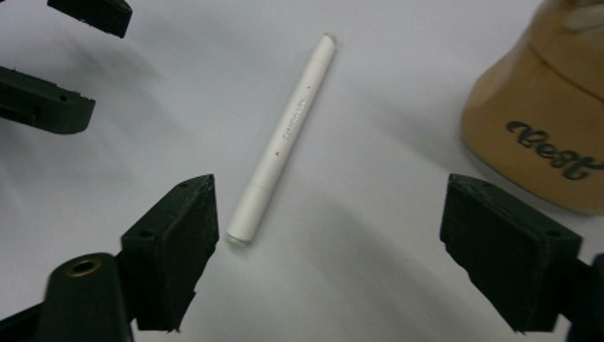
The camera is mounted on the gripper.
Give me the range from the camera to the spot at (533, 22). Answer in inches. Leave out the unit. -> 4.3
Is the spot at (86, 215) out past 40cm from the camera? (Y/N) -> N
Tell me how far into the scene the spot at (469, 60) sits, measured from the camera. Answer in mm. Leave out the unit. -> 193
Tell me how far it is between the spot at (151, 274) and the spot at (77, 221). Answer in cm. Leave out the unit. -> 12.8
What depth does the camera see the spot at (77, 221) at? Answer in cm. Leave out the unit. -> 15.9
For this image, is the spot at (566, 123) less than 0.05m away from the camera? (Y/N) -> N
